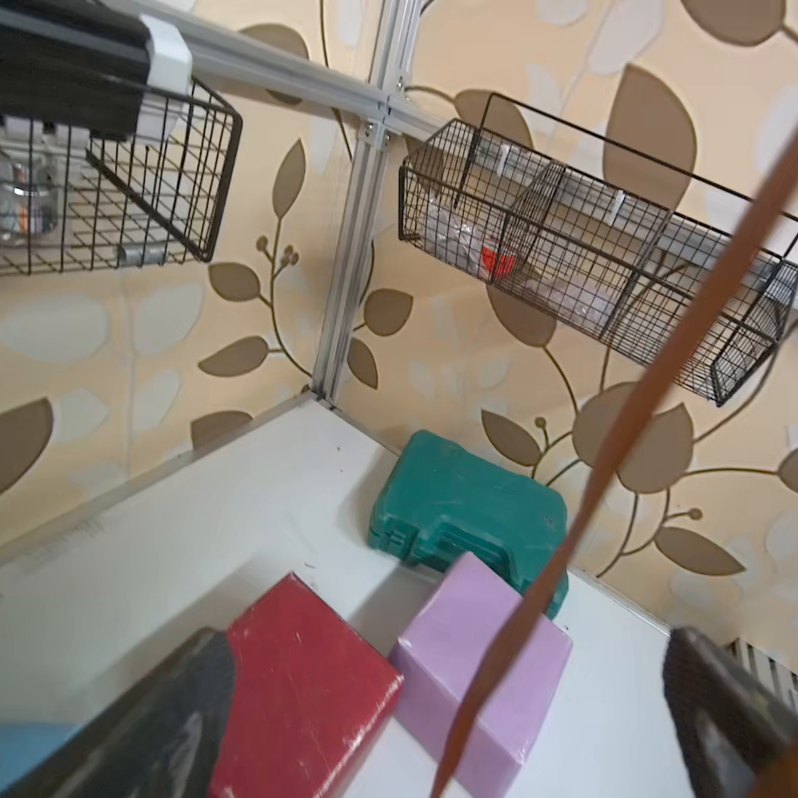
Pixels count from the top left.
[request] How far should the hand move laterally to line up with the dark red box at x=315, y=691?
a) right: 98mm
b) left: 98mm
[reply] b
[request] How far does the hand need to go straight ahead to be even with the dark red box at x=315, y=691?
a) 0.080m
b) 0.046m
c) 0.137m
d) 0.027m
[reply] c
